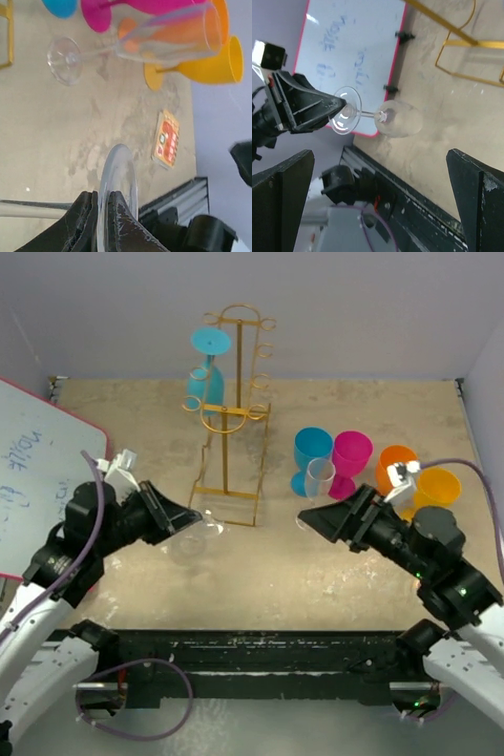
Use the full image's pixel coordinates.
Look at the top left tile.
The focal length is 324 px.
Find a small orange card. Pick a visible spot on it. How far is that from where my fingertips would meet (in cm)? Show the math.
Where the fingertips would meet: pixel (103, 198), depth ~ 14.8 cm
Small orange card: pixel (165, 139), depth ~ 67.4 cm
Ahead = object depth - fingertip depth = 67.4 - 14.8 = 52.6 cm
Right of the fingertips ~ 10.2 cm
Down from the fingertips ~ -3.4 cm
Distance = sqrt(ahead**2 + right**2 + down**2) = sqrt(52.6**2 + 10.2**2 + (-3.4)**2) = 53.7 cm
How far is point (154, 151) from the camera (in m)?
0.64
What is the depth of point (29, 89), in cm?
40.0
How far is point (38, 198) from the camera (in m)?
0.41
